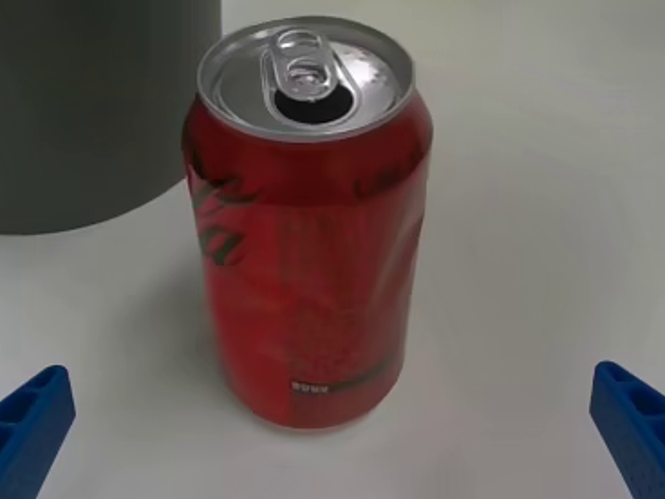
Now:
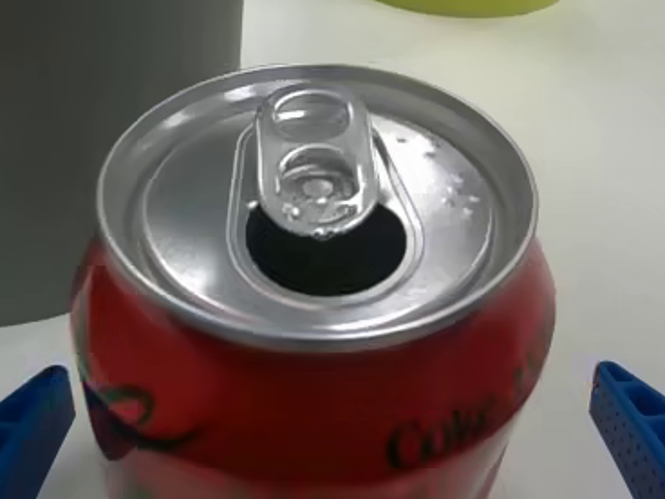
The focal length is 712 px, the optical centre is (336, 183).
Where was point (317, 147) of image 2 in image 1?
[303, 59]
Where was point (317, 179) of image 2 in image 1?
[305, 75]
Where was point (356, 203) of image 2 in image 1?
[327, 84]
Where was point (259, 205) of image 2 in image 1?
[278, 89]
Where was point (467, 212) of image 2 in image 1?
[382, 84]
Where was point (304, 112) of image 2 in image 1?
[294, 43]
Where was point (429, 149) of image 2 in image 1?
[361, 56]
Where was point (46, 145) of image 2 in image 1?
[102, 88]
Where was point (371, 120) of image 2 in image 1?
[330, 44]
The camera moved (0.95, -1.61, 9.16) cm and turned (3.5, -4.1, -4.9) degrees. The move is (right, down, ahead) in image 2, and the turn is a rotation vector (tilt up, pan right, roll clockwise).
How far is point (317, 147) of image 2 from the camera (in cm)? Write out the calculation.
Same point in image 1: (303, 59)
Lens distortion: small
With the camera's turn undone = (303, 59) rotated by (-3.5, 4.1, 4.9) degrees = (363, 103)
Parallax in x = 363 - 317 = 46 px
Pixels from centre = 363 - 336 = 27 px
Depth = (focal length * move right - pixels from centre * move ahead) / parallax = (712 * 0.95 - 27 * 9.16) / 46 = (676.4 - 247.32) / 46 = 429.08 / 46 = 9.3 cm
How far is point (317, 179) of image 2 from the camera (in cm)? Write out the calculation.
Same point in image 1: (305, 75)
Lens distortion: small
With the camera's turn undone = (305, 75) rotated by (-3.5, 4.1, 4.9) degrees = (363, 119)
Parallax in y = 119 - 179 = -60 px
Pixels from centre = 119 - 183 = -64 px
Depth = (focal length * move down - pixels from centre * move ahead) / parallax = (712 * (-1.61) - (-64) * 9.16) / (-60) = (-1146.32 - (-586.24)) / (-60) = -560.08 / (-60) = 9.3 cm
